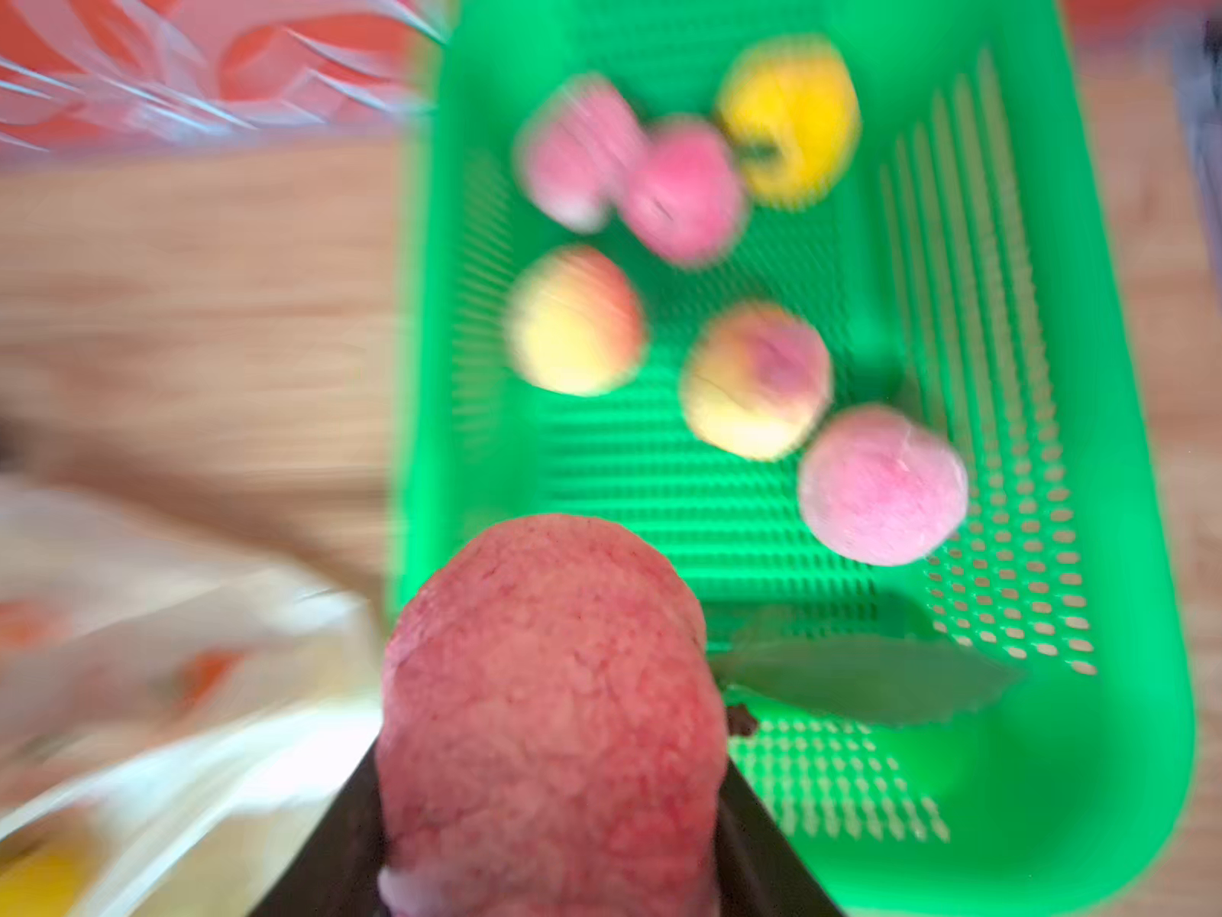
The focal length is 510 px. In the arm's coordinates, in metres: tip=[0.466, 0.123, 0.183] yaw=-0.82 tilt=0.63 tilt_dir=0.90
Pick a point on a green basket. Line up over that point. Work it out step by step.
Green basket: pixel (946, 269)
Where the gripper would land: (549, 740)
Offset right in the image ≈ 0.170 m
Offset up in the image ≈ 0.149 m
Image right, in the arm's axes = (cos(yaw), sin(yaw)) = (cos(-0.82), sin(-0.82)) = (0.682, -0.731)
Image up, in the arm's axes = (-sin(yaw), cos(yaw)) = (0.731, 0.682)
Move = offset right * image right + offset up * image up = 0.170 * (0.682, -0.731) + 0.149 * (0.731, 0.682) = (0.225, -0.023) m
New position = tip + move = (0.466, 0.123) + (0.225, -0.023) = (0.691, 0.100) m
Length of the move = sqrt(0.225^2 + (-0.023)^2) = 0.226 m
Lined up before the move (within 0.02 m)? 0.226 >= 0.02, so no
